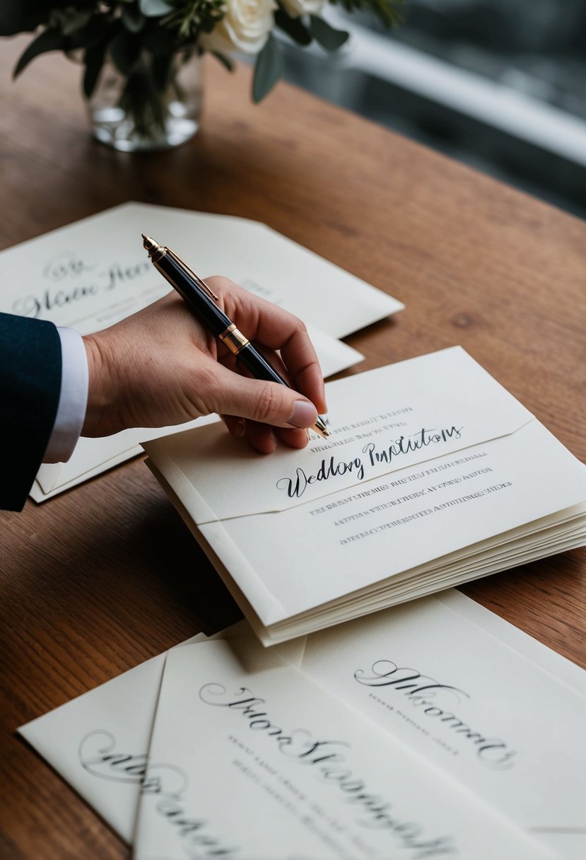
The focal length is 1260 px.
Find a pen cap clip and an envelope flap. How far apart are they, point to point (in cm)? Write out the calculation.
Pen cap clip: pixel (194, 275), depth ≈ 63.9 cm
Envelope flap: pixel (357, 439), depth ≈ 63.8 cm
Difference in the image plane ≈ 11.7 cm
Depth difference = 63.9 - 63.8 = 0.1 cm
Total distance = sqrt(difference in the image plane^2 + depth difference^2) = sqrt(11.7^2 + 0.1^2) = 11.7 cm
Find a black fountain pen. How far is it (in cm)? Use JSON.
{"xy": [214, 315], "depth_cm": 63.3}
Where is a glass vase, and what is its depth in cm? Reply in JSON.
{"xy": [148, 102], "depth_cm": 89.8}
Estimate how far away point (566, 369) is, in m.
0.745
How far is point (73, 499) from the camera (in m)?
0.648
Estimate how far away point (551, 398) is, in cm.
71.9
